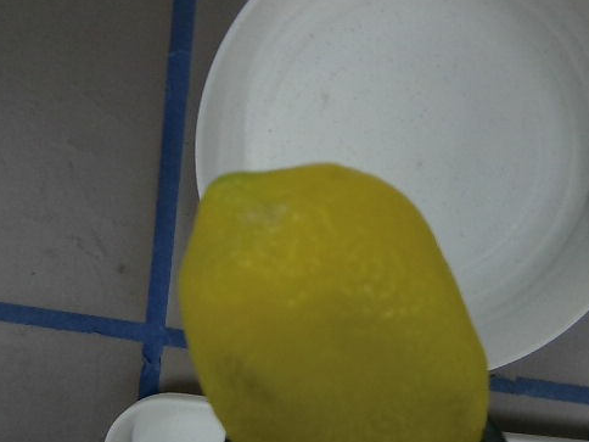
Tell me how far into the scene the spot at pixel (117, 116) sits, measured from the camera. 26.3 cm.
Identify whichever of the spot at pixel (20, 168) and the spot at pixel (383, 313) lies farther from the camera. The spot at pixel (20, 168).
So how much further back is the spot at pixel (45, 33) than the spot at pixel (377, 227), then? 14.7 cm.
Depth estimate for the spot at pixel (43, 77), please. 26.0 cm.
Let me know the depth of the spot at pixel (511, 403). 28.9 cm.
